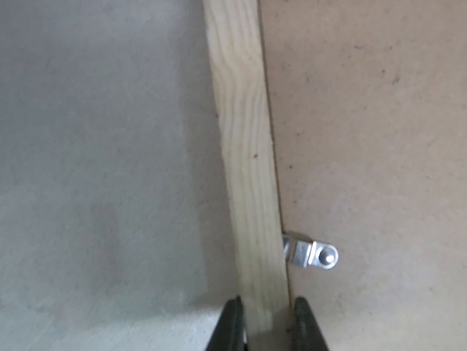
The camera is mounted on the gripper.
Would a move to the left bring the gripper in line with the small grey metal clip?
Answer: No.
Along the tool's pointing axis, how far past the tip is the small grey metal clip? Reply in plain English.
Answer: To be level with the small grey metal clip, the gripper must still advance 1.9 cm.
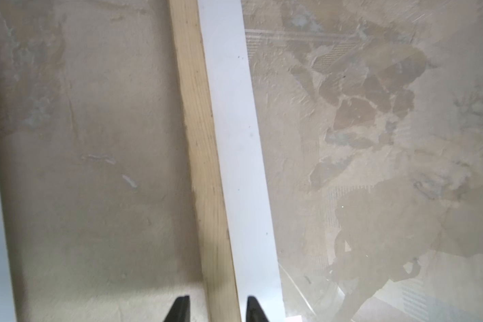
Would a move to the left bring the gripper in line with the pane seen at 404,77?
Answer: No.
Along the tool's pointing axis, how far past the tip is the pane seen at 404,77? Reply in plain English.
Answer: To be level with the pane seen at 404,77, the gripper must still advance 10.3 cm.
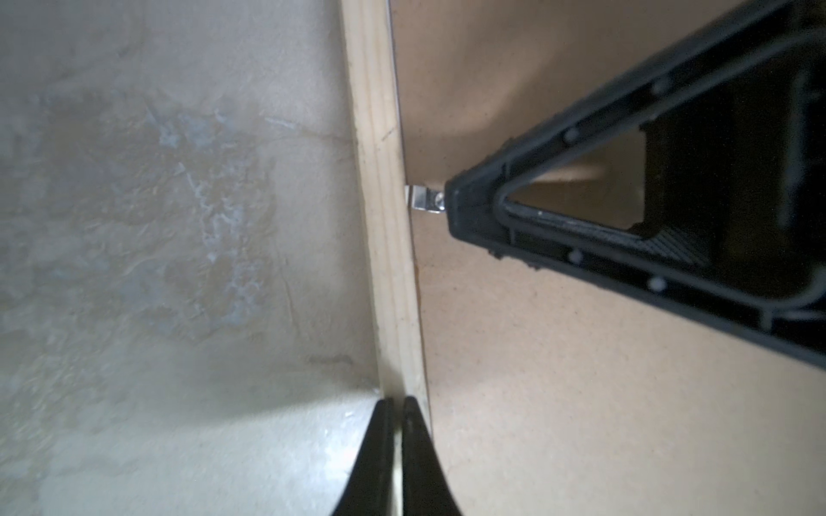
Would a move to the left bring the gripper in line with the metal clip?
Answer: No.
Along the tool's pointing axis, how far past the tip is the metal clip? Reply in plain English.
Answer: To be level with the metal clip, the gripper must still advance 4.6 cm.
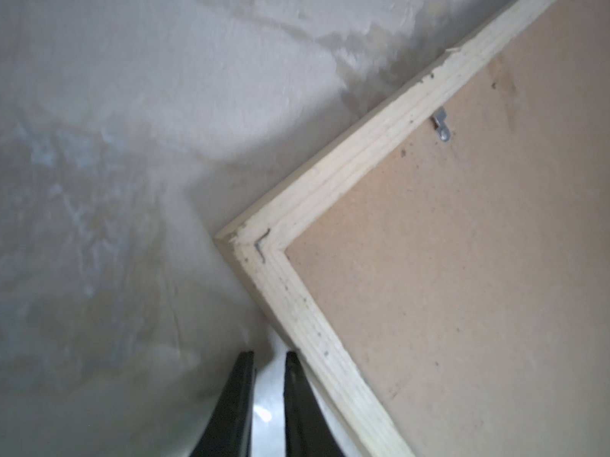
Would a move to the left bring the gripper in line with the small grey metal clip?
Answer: No.
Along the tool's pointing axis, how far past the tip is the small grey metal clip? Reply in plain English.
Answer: To be level with the small grey metal clip, the gripper must still advance 7.8 cm.
